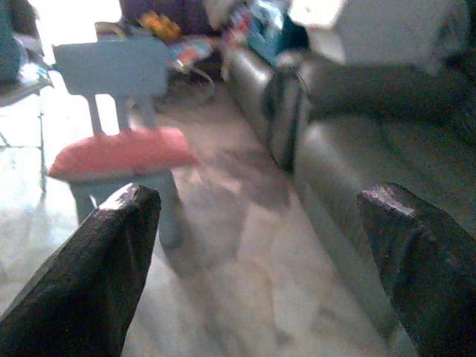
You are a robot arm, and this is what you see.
The overall length of the pillow at (139, 152) works out to 40.2 cm.
